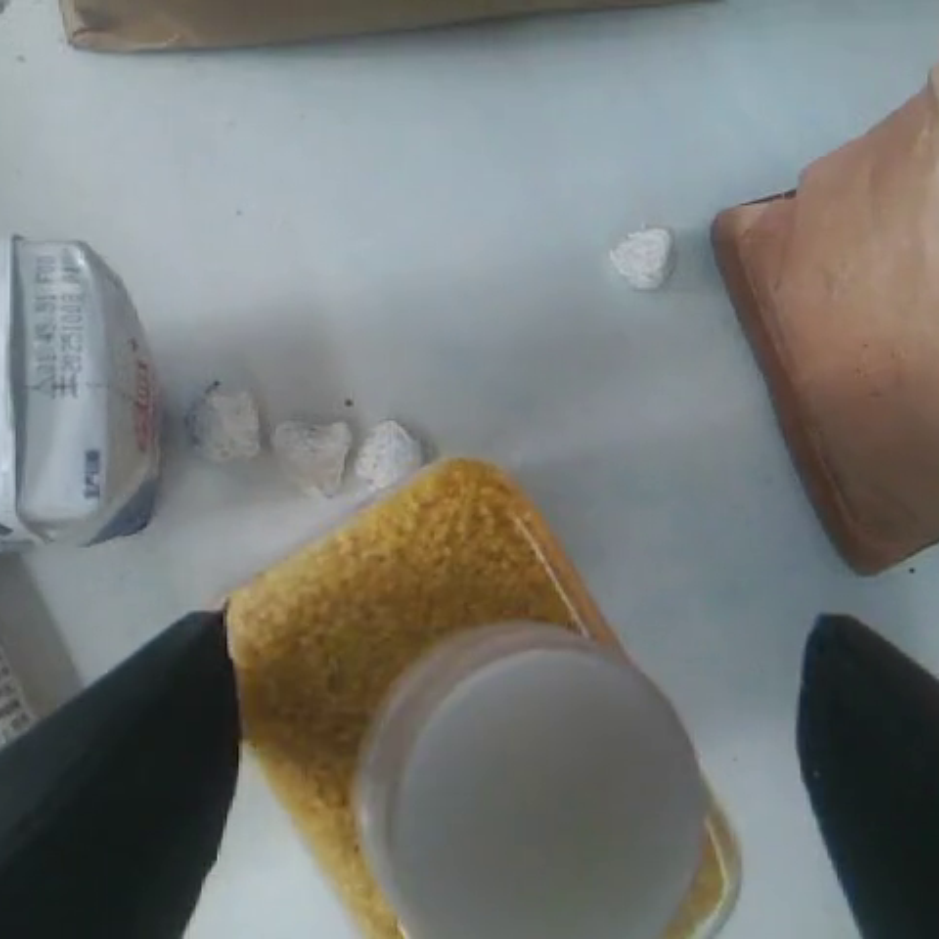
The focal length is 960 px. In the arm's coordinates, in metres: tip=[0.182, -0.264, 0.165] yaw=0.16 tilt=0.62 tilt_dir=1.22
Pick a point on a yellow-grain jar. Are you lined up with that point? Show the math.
Yellow-grain jar: pixel (476, 587)
Where the gripper would land, going straight down: (524, 683)
Gap right in the image ≈ -0.003 m
Gap up in the image ≈ 0.012 m
Image right, in the arm's axes = (cos(yaw), sin(yaw)) = (cos(0.16), sin(0.16)) = (0.987, 0.159)
Image up, in the arm's axes = (-sin(yaw), cos(yaw)) = (-0.159, 0.987)
Move = gap right × image right + gap up × image up = -0.003 × (0.987, 0.159) + 0.012 × (-0.159, 0.987) = (-0.005, 0.011) m
Target = tip + move = (0.182, -0.264) + (-0.005, 0.011) = (0.177, -0.253) m
Length of the move = √((-0.005)² + 0.011²) = 0.012 m
Lined up (within 0.02 m)? 0.012 < 0.02, so yes
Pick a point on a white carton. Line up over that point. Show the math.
White carton: pixel (16, 390)
Where the gripper would land, going straight down: (524, 683)
Gap right in the image ≈ -0.065 m
Gap up in the image ≈ 0.042 m
Image right, in the arm's axes = (cos(yaw), sin(yaw)) = (cos(0.16), sin(0.16)) = (0.987, 0.159)
Image up, in the arm's axes = (-sin(yaw), cos(yaw)) = (-0.159, 0.987)
Move = gap right × image right + gap up × image up = -0.065 × (0.987, 0.159) + 0.042 × (-0.159, 0.987) = (-0.071, 0.031) m
Target = tip + move = (0.182, -0.264) + (-0.071, 0.031) = (0.111, -0.233) m
Length of the move = √((-0.071)² + 0.031²) = 0.077 m
Lined up before moving (within 0.02 m)? 0.077 ≥ 0.02, so no
